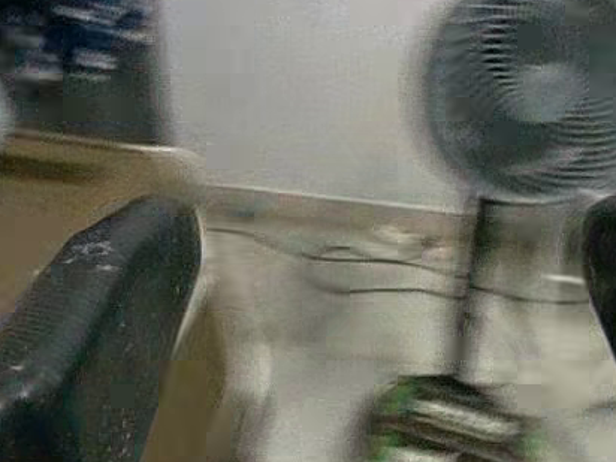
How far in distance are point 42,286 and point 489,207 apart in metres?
0.794

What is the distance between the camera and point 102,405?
68 millimetres

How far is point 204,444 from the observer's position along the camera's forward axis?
1.295ft

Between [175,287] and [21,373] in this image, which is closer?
[21,373]

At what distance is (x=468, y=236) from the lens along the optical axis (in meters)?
0.852

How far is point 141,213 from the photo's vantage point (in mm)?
89

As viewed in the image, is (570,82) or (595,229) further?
(570,82)

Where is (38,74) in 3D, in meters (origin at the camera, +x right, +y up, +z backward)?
(-0.427, 0.250, -0.982)

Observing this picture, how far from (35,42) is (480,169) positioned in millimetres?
713

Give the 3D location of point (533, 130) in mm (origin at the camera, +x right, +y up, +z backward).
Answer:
(251, 111, -657)

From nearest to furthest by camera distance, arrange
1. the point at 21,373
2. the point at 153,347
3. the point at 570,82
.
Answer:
1. the point at 21,373
2. the point at 153,347
3. the point at 570,82

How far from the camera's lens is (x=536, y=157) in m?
0.667

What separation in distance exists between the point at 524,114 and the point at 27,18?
747 mm

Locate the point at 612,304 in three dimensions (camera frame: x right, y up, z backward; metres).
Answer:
(0.045, -0.011, -0.088)

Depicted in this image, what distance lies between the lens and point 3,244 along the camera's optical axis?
31.6 centimetres

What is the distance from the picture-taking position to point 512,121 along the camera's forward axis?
2.148ft

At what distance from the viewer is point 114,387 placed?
0.232 feet

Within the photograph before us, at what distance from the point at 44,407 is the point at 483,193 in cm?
66.7

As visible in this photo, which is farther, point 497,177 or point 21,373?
point 497,177

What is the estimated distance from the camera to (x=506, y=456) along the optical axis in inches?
33.88

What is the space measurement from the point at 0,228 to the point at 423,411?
0.725 meters

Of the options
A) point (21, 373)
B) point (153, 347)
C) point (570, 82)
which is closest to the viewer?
point (21, 373)
